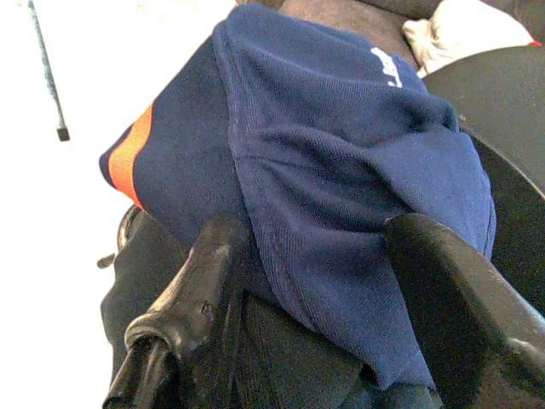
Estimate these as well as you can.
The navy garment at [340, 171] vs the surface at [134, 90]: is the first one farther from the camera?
No
